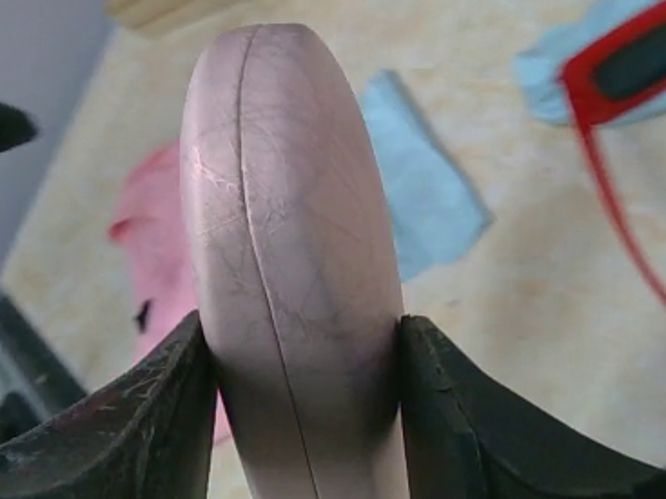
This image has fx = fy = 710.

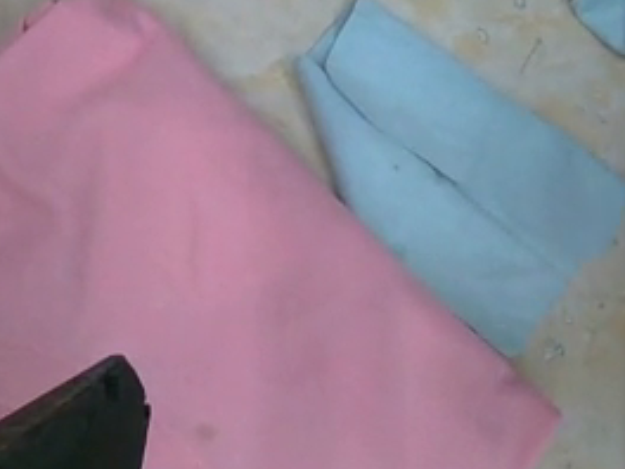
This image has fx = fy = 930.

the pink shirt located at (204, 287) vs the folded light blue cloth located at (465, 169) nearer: The pink shirt.
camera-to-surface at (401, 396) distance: 31.6 centimeters.
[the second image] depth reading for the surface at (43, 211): 29.7 centimeters.
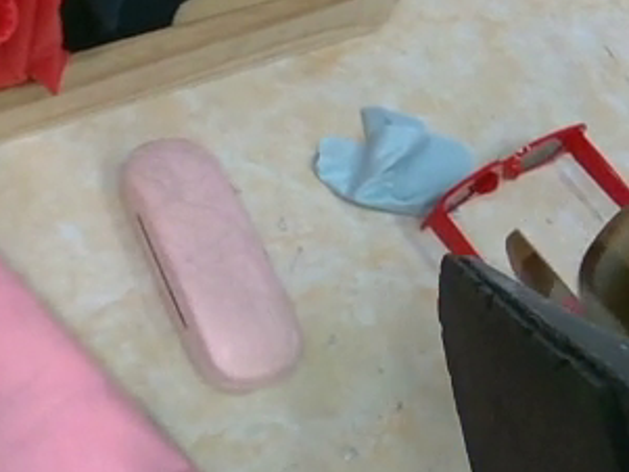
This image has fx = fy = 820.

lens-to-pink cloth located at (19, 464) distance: 38.6 centimeters.
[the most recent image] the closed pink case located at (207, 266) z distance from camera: 45.6 centimeters.
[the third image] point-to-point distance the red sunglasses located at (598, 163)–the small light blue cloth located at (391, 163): 15.6 centimeters.
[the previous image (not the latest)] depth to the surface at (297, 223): 31.3 centimeters.
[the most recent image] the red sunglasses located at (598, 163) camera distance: 60.3 centimeters.
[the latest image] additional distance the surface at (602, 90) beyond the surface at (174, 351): 22.1 centimeters.
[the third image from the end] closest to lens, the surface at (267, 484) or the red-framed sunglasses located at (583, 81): The surface at (267, 484).
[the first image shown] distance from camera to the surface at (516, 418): 9.0 centimeters.
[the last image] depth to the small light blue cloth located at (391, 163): 55.2 centimeters.
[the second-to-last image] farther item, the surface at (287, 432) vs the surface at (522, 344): The surface at (522, 344).
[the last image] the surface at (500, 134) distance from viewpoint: 62.9 centimeters.
